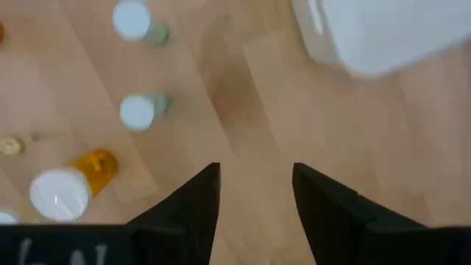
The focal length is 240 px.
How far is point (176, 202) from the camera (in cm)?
6.7
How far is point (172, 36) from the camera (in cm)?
22.2
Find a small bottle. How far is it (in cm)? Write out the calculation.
Location: (66, 187)
Opposite edges: (67, 166), (86, 210)
Apparent size = sqrt((86 - 67)**2 + (210 - 166)**2) = 48 px
True size ~ 3.6 cm
Depth = focal length * true size / apparent size = 240 * 3.6 / 48 = 18.0 cm
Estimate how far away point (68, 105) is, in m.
0.232
